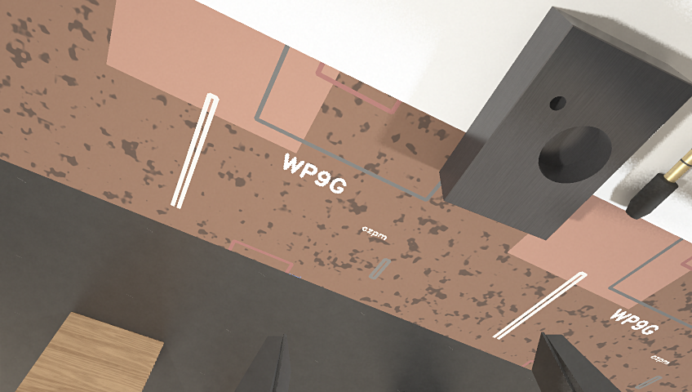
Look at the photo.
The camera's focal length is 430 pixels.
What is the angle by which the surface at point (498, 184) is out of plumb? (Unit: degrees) 90°.
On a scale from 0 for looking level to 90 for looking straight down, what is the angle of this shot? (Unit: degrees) 52°.
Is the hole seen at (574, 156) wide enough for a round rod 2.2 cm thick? Yes.
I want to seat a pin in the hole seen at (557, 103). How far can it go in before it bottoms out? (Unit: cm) 0.8 cm.
